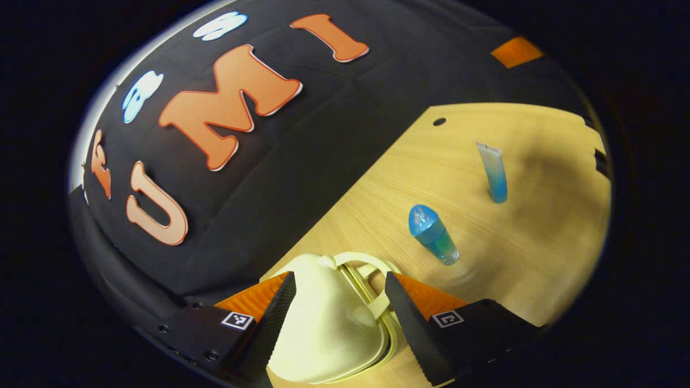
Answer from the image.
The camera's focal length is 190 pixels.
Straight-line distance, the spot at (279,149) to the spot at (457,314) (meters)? roughly 0.543 meters
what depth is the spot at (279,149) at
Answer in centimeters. Maybe 49.1 centimeters.
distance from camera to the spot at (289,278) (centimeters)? Approximately 12.5 centimeters.
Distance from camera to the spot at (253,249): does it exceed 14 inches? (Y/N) Y.
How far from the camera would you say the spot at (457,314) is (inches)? It's roughly 2.3 inches from the lens.
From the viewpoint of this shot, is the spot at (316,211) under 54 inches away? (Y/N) Y.
